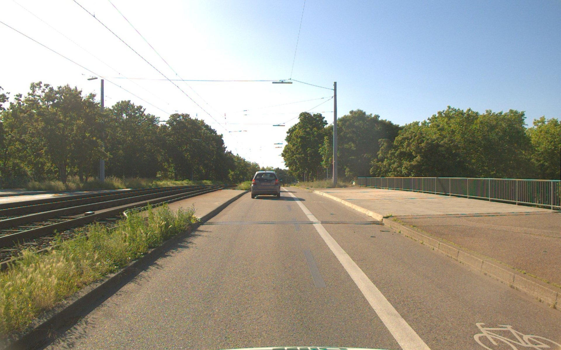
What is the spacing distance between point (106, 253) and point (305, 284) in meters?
3.01

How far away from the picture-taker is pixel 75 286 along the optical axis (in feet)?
18.0

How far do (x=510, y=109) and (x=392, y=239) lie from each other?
56.8 metres

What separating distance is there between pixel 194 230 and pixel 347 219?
5237 mm

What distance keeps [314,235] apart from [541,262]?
202 inches

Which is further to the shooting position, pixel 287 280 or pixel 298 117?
pixel 298 117

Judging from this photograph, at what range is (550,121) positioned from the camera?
2666 inches

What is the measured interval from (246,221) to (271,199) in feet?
35.4

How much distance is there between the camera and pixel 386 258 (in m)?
8.50

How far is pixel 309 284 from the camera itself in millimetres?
6581

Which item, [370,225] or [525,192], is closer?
[370,225]

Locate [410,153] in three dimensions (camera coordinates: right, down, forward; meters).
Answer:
(11.57, -1.68, 43.60)

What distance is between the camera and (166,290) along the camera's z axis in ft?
20.3

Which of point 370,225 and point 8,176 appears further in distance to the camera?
point 8,176

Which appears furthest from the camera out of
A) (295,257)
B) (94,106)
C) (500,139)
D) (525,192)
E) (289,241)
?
(500,139)

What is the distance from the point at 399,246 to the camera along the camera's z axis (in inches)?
395

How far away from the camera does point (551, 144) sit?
209 ft

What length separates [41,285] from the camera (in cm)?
468

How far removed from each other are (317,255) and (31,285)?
16.4 ft

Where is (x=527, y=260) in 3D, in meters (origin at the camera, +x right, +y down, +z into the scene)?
(3.82, 1.33, 7.44)

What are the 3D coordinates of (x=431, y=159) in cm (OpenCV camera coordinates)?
(1253, -104, 4035)

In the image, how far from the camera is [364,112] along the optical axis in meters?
63.1

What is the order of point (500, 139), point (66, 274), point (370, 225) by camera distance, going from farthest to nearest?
point (500, 139)
point (370, 225)
point (66, 274)
